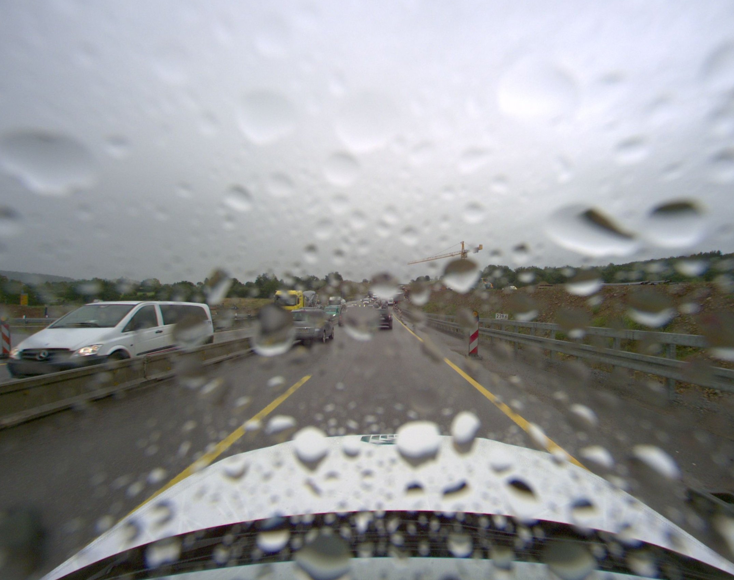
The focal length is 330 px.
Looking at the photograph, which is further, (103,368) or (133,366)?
(133,366)

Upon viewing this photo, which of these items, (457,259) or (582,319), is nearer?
(457,259)

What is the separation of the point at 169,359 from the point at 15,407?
3.15m

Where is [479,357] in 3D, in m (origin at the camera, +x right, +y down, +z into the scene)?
(3.55, 2.10, 10.17)

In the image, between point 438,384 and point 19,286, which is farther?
point 19,286

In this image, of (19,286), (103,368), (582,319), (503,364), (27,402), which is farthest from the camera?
(582,319)

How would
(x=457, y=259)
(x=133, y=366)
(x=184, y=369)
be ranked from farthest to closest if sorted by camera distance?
(x=457, y=259), (x=184, y=369), (x=133, y=366)

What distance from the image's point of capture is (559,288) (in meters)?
26.8

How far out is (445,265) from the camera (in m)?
10.6

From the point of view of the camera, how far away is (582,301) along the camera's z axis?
2066 cm

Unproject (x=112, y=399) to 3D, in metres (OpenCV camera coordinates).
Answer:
(-4.56, 1.95, 6.11)

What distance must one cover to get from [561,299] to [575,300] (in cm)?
175

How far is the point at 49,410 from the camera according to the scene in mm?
5065

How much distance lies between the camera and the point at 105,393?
6.05 m

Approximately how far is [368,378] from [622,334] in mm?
5310

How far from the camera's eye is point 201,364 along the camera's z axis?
29.4 ft

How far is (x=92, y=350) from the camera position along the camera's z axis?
303 inches

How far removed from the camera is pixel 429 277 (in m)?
29.8

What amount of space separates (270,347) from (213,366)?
4032 millimetres

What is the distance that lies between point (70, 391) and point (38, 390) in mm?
509

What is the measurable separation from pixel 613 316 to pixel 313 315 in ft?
49.4

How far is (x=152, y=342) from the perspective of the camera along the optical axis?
8801 mm

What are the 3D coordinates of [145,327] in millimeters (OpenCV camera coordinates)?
(-5511, 932, 8533)
